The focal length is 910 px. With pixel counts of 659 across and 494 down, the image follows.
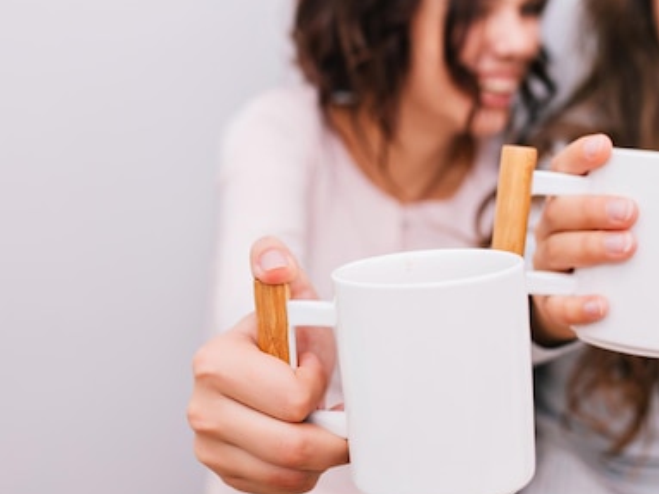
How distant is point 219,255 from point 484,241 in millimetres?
313

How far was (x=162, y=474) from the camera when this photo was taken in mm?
1208

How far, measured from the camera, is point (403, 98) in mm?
1032

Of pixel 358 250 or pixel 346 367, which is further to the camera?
pixel 358 250

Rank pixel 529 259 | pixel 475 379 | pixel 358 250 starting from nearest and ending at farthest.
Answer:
pixel 475 379, pixel 529 259, pixel 358 250

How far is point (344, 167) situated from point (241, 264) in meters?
0.29

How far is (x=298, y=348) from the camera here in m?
0.55

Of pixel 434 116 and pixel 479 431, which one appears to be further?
pixel 434 116

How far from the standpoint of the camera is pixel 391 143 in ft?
3.40

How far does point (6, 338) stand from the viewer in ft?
3.67

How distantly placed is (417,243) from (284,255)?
0.57m

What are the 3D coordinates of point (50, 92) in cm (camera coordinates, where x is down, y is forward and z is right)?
(-18, 108, -33)

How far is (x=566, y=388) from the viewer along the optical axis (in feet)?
3.33

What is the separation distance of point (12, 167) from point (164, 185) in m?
0.18

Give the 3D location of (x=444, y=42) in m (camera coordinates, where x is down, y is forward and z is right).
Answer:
(-0.21, 0.95, 0.12)

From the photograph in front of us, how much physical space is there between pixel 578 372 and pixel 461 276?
0.58 meters

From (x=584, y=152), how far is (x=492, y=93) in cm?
46

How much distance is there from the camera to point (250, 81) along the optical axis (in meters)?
1.15

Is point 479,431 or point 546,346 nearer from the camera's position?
point 479,431

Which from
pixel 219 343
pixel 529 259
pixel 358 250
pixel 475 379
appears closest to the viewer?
pixel 475 379

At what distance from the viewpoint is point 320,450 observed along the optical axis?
0.49 m

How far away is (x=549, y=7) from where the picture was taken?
3.78 ft

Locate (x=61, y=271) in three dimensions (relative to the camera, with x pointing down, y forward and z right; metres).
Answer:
(0.03, 1.12, -0.33)
